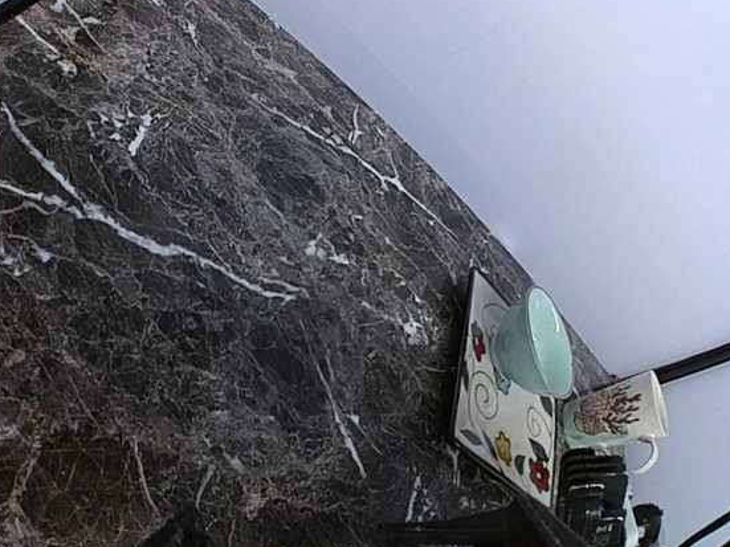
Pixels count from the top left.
> If I'm looking through this camera, how far away is point (118, 97)?
254 mm.
> If I'm looking through this camera, how far away is point (187, 8)?
334 mm.
> If I'm looking through this camera, how far away is point (412, 276)?
422 mm.
> If I'm looking through this camera, how far away is point (441, 260)?
474 mm.
